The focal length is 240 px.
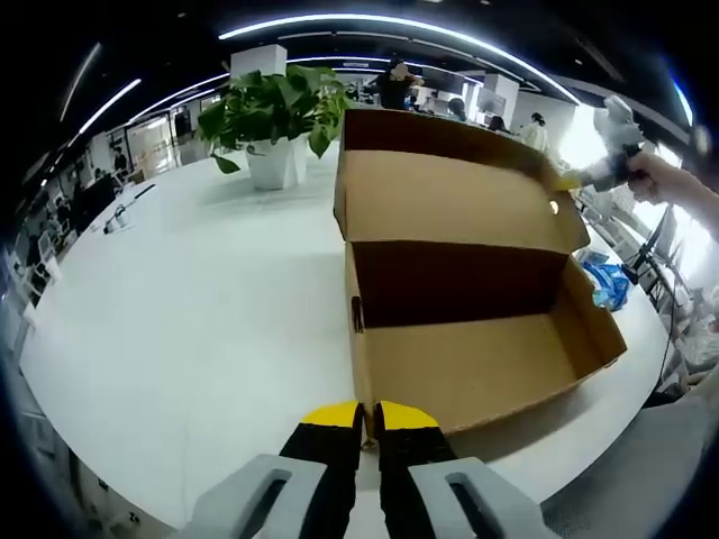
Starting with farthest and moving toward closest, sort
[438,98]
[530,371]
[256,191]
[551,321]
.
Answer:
[438,98] > [256,191] > [551,321] > [530,371]

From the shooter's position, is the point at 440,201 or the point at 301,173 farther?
the point at 301,173

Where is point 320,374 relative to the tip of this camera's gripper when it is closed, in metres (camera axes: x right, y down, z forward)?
(-0.044, 0.025, 0.084)

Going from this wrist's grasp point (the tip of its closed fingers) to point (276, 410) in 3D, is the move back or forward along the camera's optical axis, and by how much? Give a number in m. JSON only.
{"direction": "forward", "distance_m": 0.055}

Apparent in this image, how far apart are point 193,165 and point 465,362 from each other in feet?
3.921

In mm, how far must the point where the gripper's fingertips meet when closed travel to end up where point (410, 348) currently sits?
104

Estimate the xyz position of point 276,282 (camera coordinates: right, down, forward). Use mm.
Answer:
(-118, -13, 283)

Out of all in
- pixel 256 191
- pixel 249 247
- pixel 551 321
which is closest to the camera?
pixel 551 321

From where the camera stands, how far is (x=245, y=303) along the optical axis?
10.07 inches

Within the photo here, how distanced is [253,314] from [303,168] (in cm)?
42.3

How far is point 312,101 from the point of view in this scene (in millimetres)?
346

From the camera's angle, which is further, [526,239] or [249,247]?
[249,247]

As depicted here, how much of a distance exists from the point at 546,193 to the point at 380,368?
1.059 feet

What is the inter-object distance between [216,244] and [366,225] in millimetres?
289

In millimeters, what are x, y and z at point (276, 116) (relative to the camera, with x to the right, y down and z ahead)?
(-169, -319, 314)

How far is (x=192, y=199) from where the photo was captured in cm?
46.2

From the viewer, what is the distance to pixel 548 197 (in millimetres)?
243

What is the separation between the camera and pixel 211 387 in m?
0.181

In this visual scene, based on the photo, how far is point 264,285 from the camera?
0.277 meters

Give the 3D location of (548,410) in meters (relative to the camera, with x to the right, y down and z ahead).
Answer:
(0.195, 0.128, 0.180)

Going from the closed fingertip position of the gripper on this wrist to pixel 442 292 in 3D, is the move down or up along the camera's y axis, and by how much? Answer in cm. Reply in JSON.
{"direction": "up", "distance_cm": 5.1}

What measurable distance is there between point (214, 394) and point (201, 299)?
0.448 ft

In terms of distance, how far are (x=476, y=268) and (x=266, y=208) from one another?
394mm

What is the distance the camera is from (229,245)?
0.330 meters

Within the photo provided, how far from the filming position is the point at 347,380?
0.207 meters

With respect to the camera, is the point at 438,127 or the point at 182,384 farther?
the point at 438,127

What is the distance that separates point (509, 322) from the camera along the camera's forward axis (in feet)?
0.809
